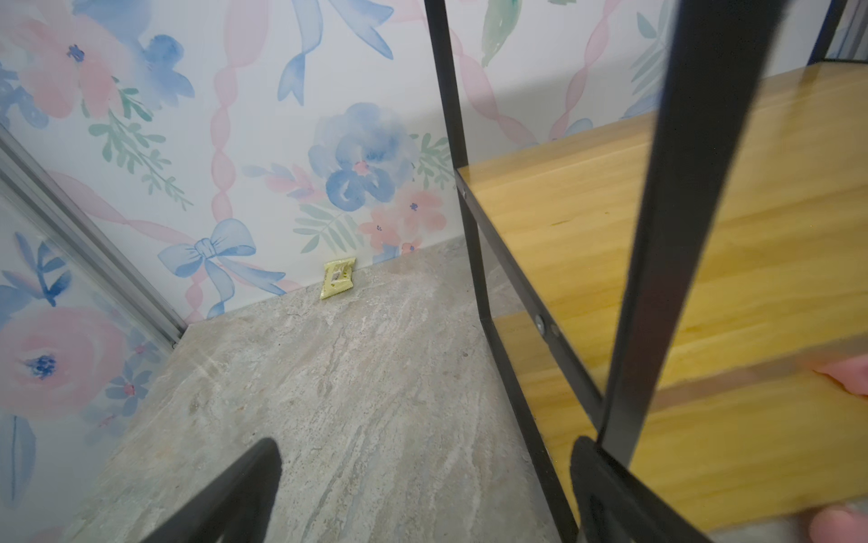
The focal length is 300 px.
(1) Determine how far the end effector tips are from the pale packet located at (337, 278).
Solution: 405 mm
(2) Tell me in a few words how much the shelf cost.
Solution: Can't tell from the photo.
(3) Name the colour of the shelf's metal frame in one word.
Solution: Black
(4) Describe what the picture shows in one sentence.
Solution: A shelf unit with wooden boards and a dark frame stands beside a floral-patterned wall, with a small yellowish packet lying on the marbled grey-beige surface near the wall.
